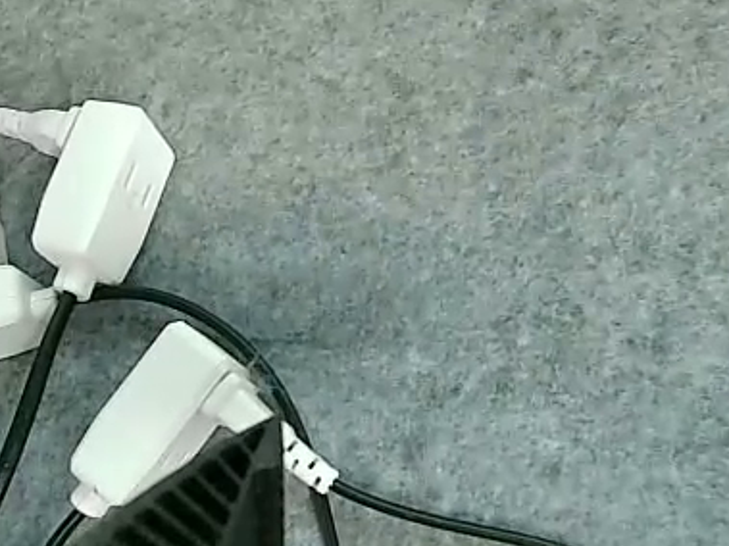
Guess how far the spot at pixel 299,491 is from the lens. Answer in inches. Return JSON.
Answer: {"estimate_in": 9.2}
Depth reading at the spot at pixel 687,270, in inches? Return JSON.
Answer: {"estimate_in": 9.1}
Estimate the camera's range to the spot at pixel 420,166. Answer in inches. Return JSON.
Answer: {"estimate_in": 10.0}
